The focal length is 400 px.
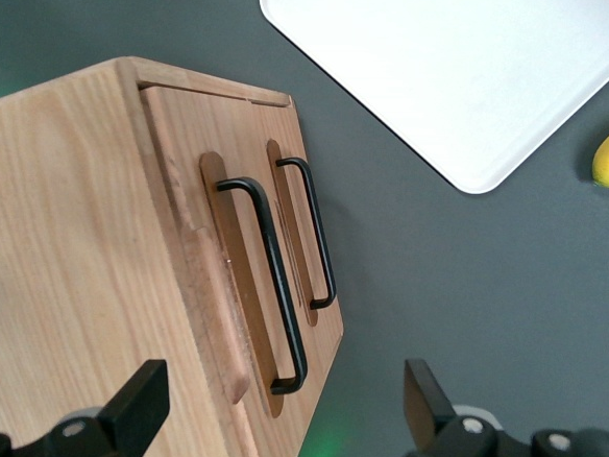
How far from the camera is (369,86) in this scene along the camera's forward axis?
496mm

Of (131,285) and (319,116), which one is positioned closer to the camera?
(131,285)

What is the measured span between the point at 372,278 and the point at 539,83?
0.308 meters

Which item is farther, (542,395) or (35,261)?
(542,395)

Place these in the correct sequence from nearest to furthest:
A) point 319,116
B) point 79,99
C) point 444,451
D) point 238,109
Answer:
point 444,451 < point 79,99 < point 238,109 < point 319,116

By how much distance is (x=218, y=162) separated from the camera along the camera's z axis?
29.2 cm

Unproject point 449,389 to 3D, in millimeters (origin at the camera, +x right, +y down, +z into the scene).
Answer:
(207, 230, 567)

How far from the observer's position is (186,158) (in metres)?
0.258

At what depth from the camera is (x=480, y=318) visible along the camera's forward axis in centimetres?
53.1

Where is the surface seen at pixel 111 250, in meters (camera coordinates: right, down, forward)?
(-0.119, 0.014, 0.247)

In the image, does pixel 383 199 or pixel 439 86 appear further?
pixel 383 199

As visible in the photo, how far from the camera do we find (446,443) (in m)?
0.089

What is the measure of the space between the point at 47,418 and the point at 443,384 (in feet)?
1.577

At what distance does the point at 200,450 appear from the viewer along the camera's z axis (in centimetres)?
26.6

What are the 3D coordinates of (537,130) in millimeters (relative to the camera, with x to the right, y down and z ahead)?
(268, -112, 456)

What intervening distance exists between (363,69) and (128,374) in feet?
1.364

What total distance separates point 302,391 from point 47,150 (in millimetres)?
292

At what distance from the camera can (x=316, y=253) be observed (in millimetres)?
487

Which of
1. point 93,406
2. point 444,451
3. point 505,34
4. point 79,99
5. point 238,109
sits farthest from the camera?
point 505,34

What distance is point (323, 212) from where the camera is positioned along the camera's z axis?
55.7cm

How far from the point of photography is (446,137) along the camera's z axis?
0.485m

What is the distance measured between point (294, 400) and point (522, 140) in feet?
1.252

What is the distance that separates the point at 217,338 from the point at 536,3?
0.469 m
